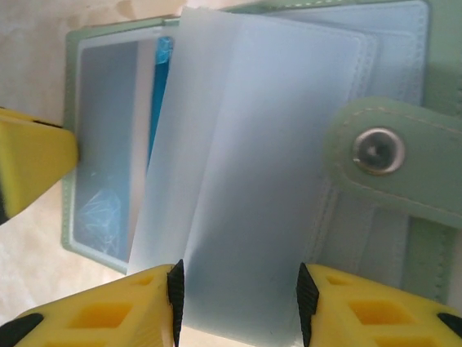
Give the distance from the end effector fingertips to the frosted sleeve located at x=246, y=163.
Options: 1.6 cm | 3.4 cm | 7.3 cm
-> 3.4 cm
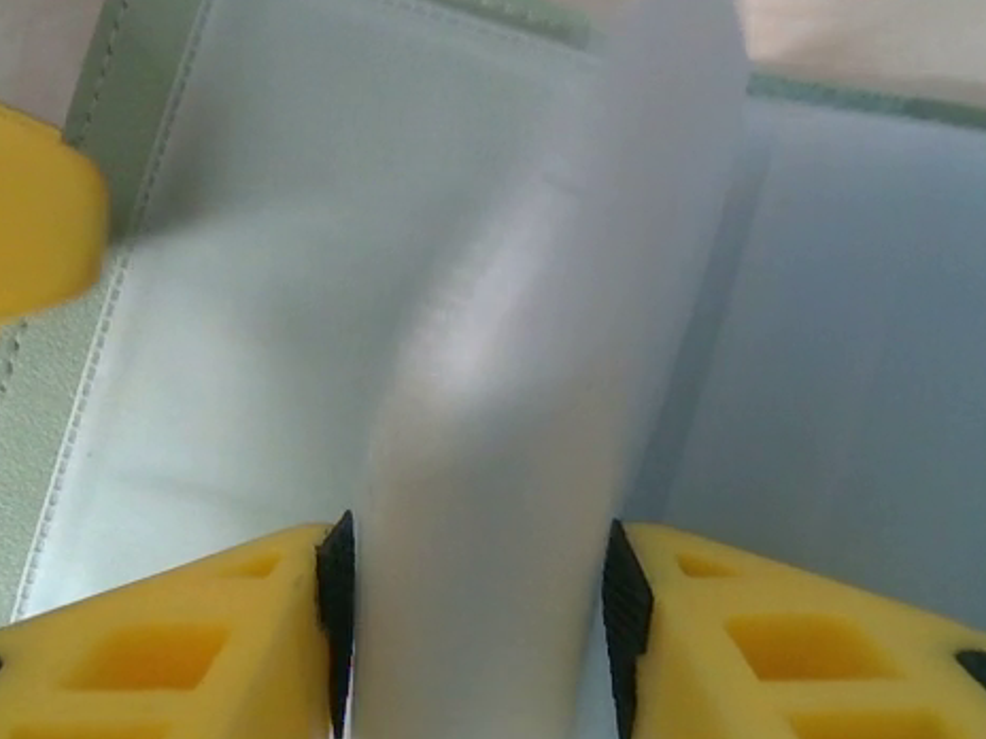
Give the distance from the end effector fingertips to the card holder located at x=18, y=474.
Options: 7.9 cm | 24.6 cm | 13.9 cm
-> 7.9 cm
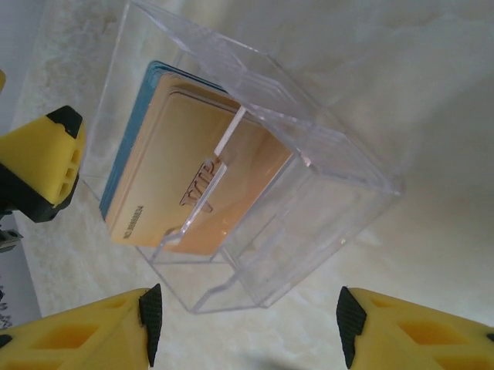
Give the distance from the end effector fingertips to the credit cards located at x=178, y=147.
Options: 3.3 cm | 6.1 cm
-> 6.1 cm
